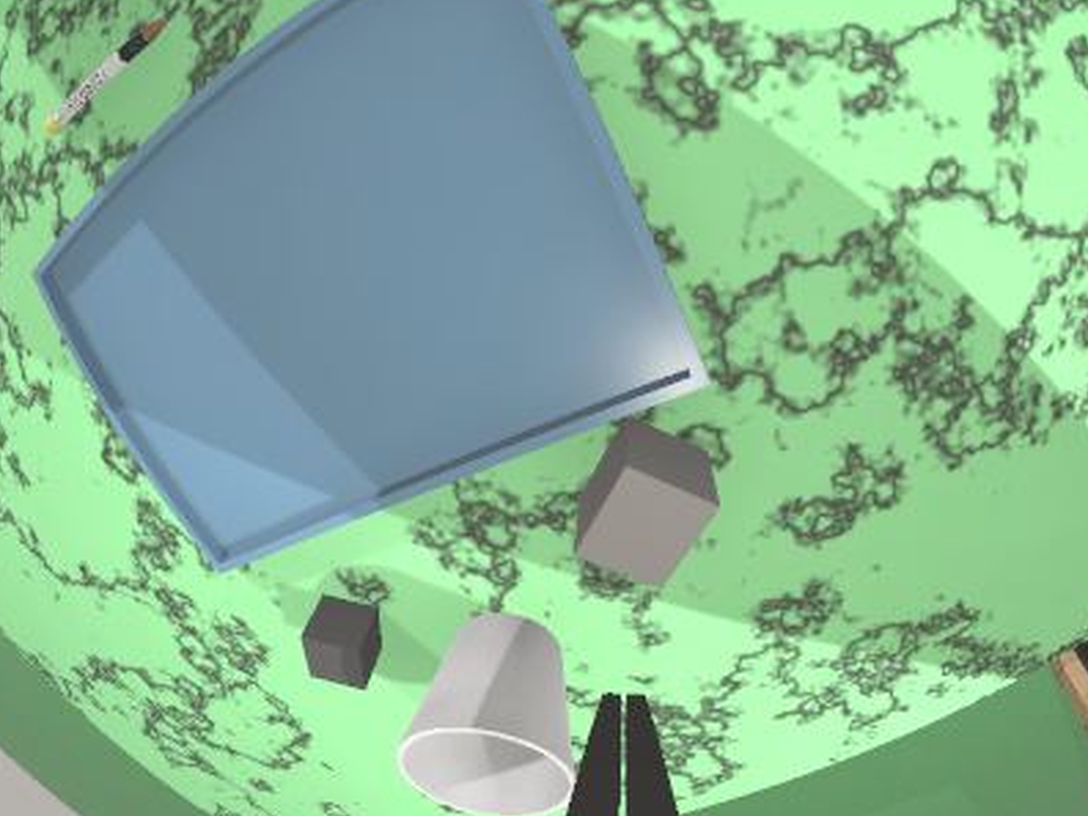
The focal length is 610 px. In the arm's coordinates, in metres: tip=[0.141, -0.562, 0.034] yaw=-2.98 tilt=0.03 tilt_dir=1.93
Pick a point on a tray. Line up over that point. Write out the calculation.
Tray: at (369, 259)
Going straight down, the gripper lands at: (624, 498)
Gap right in the image ≈ -0.092 m
Gap up in the image ≈ 0.076 m
Image right, in the arm's axes = (cos(yaw), sin(yaw)) = (cos(-2.98), sin(-2.98)) = (-0.987, -0.161)
Image up, in the arm's axes = (-sin(yaw), cos(yaw)) = (0.161, -0.987)
Move = gap right × image right + gap up × image up = -0.092 × (-0.987, -0.161) + 0.076 × (0.161, -0.987) = (0.103, -0.060) m
Target = tip + move = (0.141, -0.562) + (0.103, -0.060) = (0.244, -0.622) m
Length of the move = √(0.103² + (-0.060)²) = 0.119 m
Lined up before moving (within 0.02 m)? 0.119 ≥ 0.02, so no
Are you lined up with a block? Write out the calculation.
Block: at (644, 504)
Going straight down, the gripper lands at: (624, 498)
Gap right in the image ≈ 0.007 m
Gap up in the image ≈ -0.002 m
Image right, in the arm's axes = (cos(yaw), sin(yaw)) = (cos(-2.98), sin(-2.98)) = (-0.987, -0.161)
Image up, in the arm's axes = (-sin(yaw), cos(yaw)) = (0.161, -0.987)
Move = gap right × image right + gap up × image up = 0.007 × (-0.987, -0.161) + (-0.002) × (0.161, -0.987) = (-0.007, 0.001) m
Target = tip + move = (0.141, -0.562) + (-0.007, 0.001) = (0.134, -0.561) m
Length of the move = √((-0.007)² + 0.001²) = 0.007 m
Lined up (within 0.02 m)? 0.007 < 0.02, so yes
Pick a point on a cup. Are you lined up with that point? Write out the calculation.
Cup: at (495, 699)
Going straight down, the gripper lands at: (624, 498)
Gap right in the image ≈ -0.051 m
Gap up in the image ≈ -0.085 m
Image right, in the arm's axes = (cos(yaw), sin(yaw)) = (cos(-2.98), sin(-2.98)) = (-0.987, -0.161)
Image up, in the arm's axes = (-sin(yaw), cos(yaw)) = (0.161, -0.987)
Move = gap right × image right + gap up × image up = -0.051 × (-0.987, -0.161) + (-0.085) × (0.161, -0.987) = (0.037, 0.092) m
Target = tip + move = (0.141, -0.562) + (0.037, 0.092) = (0.178, -0.470) m
Length of the move = √(0.037² + 0.092²) = 0.099 m
Lined up (within 0.02 m)? 0.099 ≥ 0.02, so no
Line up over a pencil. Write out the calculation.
Pencil: at (105, 75)
Going straight down, the gripper lands at: (624, 498)
Gap right in the image ≈ -0.211 m
Gap up in the image ≈ 0.171 m
Image right, in the arm's axes = (cos(yaw), sin(yaw)) = (cos(-2.98), sin(-2.98)) = (-0.987, -0.161)
Image up, in the arm's axes = (-sin(yaw), cos(yaw)) = (0.161, -0.987)
Move = gap right × image right + gap up × image up = -0.211 × (-0.987, -0.161) + 0.171 × (0.161, -0.987) = (0.236, -0.135) m
Target = tip + move = (0.141, -0.562) + (0.236, -0.135) = (0.377, -0.697) m
Length of the move = √(0.236² + (-0.135)²) = 0.272 m
Lined up before moving (within 0.02 m)? 0.272 ≥ 0.02, so no
